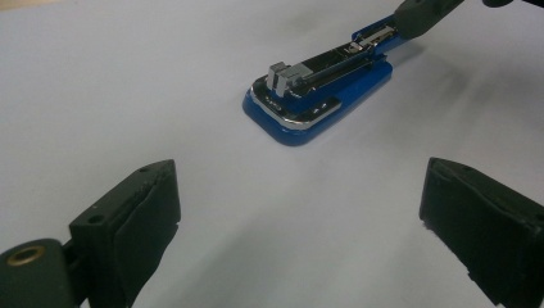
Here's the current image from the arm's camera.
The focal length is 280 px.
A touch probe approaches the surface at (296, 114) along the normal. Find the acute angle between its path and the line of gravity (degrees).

10

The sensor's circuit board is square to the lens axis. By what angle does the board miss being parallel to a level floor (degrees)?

39

